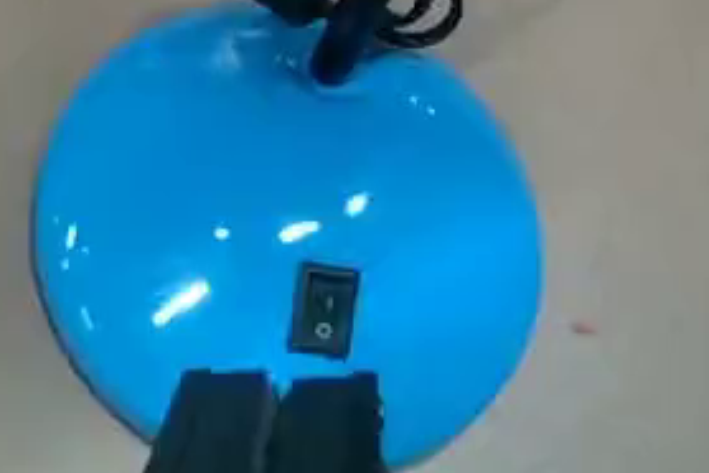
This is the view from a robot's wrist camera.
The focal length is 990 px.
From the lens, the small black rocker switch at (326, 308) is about 227 mm away.
